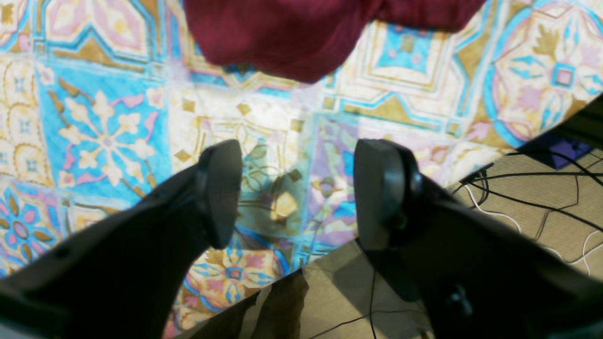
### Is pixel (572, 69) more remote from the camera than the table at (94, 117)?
No.

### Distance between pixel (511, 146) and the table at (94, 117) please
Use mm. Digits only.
262

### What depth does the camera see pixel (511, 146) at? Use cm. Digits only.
15.4

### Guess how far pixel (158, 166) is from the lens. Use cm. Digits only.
17.2

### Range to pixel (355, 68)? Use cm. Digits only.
14.4

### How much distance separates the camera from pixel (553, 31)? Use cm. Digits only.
13.3

